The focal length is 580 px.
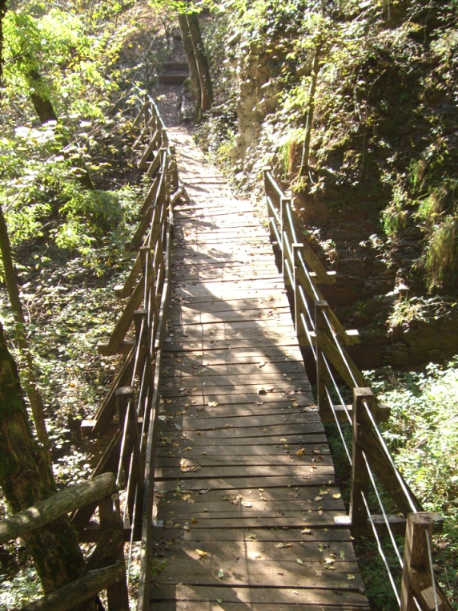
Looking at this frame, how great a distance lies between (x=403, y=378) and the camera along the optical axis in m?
8.43

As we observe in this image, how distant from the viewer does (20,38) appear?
9.74 metres

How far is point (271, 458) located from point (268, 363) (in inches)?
67.4

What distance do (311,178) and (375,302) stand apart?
2677 millimetres

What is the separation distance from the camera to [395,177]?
9.66 m

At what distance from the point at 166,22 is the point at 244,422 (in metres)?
26.0

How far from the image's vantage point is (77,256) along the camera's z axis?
550 inches

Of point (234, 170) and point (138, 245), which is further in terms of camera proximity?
point (234, 170)

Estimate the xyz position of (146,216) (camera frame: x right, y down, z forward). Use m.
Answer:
(-1.30, -1.41, 9.41)

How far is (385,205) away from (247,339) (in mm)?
3816

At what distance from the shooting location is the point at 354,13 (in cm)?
1176

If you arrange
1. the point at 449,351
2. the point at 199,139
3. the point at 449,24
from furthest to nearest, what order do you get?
the point at 199,139
the point at 449,24
the point at 449,351

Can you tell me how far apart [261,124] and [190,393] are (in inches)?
366

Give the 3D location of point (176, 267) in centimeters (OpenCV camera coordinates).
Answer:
(-89, -64, 998)

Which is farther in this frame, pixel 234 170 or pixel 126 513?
pixel 234 170

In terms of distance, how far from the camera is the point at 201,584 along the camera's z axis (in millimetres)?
4137

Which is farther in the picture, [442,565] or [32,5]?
[32,5]

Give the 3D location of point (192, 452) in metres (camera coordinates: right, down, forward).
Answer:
(-0.36, 1.43, 5.61)

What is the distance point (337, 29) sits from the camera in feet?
37.1

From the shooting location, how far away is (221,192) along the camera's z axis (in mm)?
14919

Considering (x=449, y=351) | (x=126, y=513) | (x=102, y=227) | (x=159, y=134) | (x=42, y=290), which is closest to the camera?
(x=126, y=513)

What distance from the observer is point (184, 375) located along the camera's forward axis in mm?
6932

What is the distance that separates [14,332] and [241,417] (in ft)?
14.4
